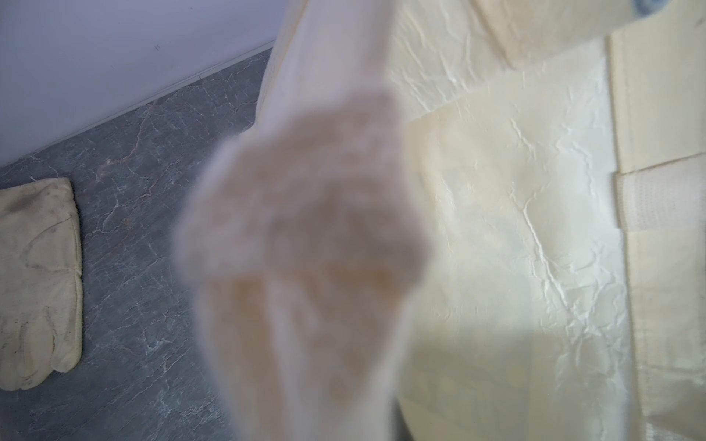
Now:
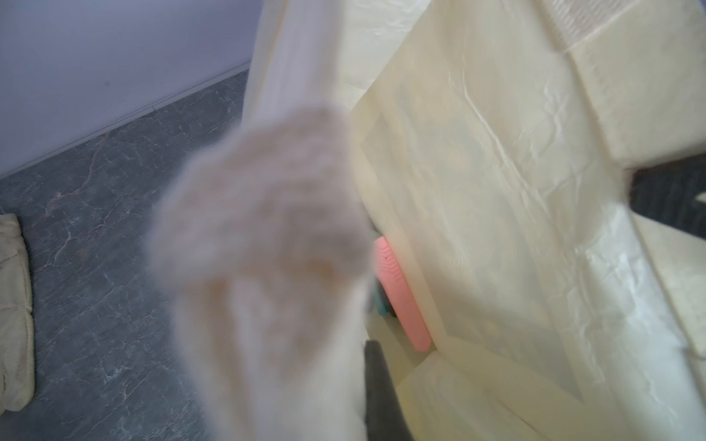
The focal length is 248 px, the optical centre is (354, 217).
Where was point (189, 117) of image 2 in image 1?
[235, 87]
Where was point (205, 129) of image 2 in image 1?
[251, 100]
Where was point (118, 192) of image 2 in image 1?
[163, 161]
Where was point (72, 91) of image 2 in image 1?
[124, 54]
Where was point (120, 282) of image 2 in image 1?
[163, 253]
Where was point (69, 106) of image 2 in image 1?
[120, 70]
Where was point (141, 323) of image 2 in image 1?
[182, 298]
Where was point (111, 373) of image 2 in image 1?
[153, 344]
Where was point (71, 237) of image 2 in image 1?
[118, 205]
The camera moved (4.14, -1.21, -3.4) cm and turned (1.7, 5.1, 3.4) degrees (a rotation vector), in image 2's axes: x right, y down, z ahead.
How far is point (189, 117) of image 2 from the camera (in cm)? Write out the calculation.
In image 1: (235, 87)
Lens distortion: small, but non-square pixels can throw off triangulation
Depth ≈ 39.7 cm
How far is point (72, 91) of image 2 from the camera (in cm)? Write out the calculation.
In image 1: (124, 54)
Lens distortion: small, but non-square pixels can throw off triangulation
Depth ≈ 34.1 cm
